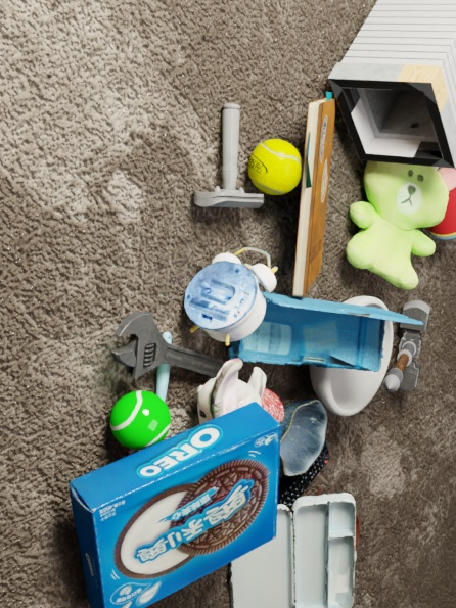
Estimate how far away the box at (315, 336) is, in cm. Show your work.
Edge pixels: (229, 352), (423, 324)
Actual size ≈ 25.0 cm
Size in pixels = sqrt((423 - 229)^2 + (352 - 324)^2) = 196 px
Focal length ≈ 940 px
Distance from the camera = focal length * actual size / size in pixels = 940 * 25.0 / 196 = 119.9 cm
